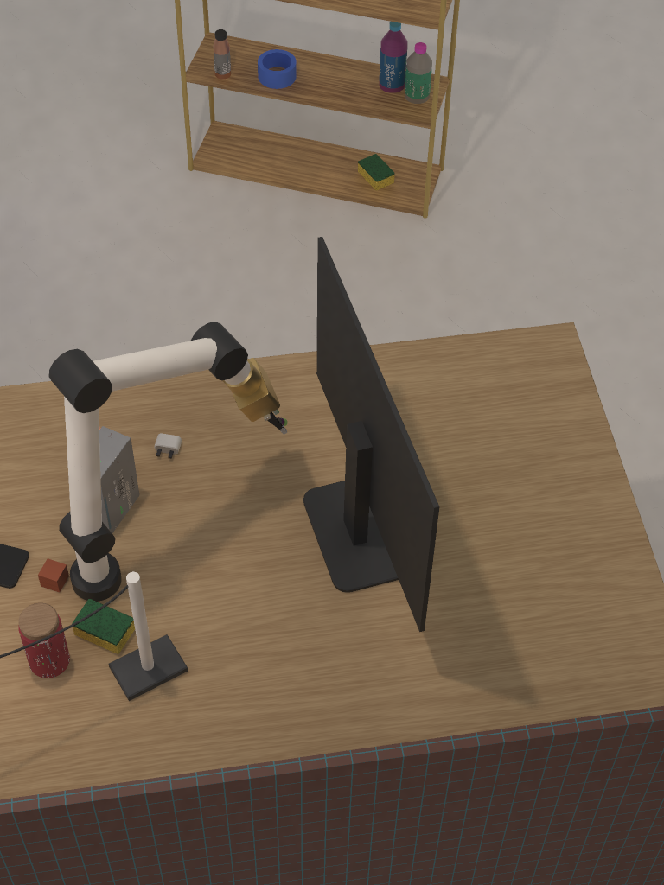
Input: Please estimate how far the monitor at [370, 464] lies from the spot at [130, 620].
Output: 0.47 m
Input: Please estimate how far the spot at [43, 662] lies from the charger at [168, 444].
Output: 0.49 m
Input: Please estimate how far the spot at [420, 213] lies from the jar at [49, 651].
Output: 2.12 m
